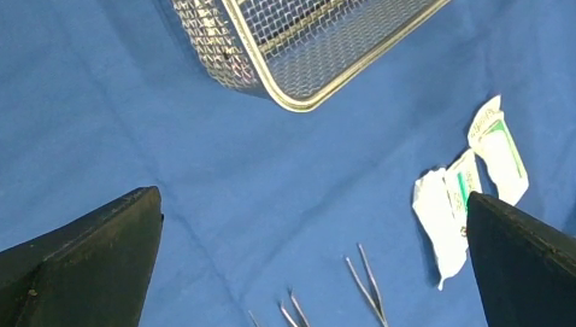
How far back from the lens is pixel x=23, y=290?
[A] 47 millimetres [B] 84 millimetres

B

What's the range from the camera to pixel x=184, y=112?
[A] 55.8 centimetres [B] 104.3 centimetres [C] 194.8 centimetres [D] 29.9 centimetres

D

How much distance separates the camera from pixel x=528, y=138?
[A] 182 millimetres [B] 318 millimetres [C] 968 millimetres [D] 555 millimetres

D

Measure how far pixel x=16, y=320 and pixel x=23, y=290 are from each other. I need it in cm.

0.4 centimetres.

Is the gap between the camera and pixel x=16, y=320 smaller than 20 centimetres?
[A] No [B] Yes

B

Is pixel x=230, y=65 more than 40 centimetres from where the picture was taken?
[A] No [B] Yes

A

